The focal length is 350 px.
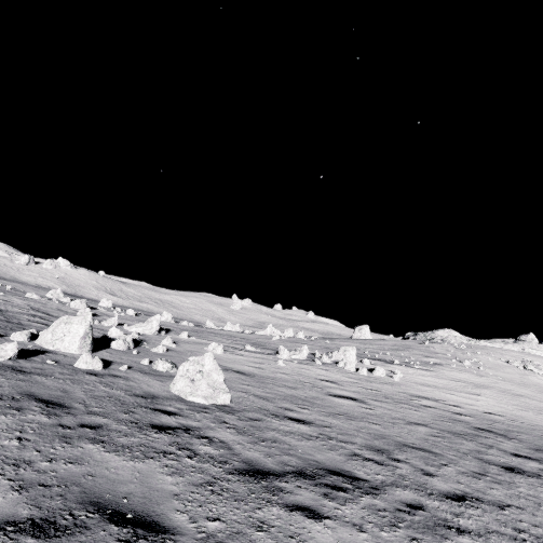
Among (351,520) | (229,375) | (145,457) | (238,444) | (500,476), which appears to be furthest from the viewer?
(229,375)

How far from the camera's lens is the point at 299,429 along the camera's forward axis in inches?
356

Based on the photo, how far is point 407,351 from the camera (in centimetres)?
3806

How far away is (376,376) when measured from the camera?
22057 mm

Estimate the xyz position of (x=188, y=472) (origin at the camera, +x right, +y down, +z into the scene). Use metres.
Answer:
(-1.27, 3.07, 5.37)

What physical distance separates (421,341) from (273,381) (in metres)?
41.2

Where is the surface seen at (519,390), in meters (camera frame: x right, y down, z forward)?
(20.00, 9.60, 28.61)

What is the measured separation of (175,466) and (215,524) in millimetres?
1460

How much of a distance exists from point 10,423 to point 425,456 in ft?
30.1

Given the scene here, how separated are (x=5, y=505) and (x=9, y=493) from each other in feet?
0.76

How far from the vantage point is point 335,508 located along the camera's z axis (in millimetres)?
5316

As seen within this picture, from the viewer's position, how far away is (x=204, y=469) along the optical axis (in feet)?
18.4

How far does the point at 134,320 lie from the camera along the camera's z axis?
30488 millimetres

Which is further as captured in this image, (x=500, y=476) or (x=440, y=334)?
(x=440, y=334)

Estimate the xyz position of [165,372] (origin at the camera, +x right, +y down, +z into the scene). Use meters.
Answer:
(-3.73, 3.58, 12.21)

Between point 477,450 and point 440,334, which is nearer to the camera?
point 477,450

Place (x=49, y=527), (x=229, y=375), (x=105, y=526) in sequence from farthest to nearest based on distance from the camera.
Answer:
(x=229, y=375)
(x=105, y=526)
(x=49, y=527)

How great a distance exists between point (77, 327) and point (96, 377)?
355 centimetres

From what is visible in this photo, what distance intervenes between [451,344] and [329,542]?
4898 cm

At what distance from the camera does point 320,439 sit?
8.53 meters

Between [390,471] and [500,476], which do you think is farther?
[500,476]

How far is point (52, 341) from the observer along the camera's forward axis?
1193 cm

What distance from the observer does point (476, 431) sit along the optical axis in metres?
13.4
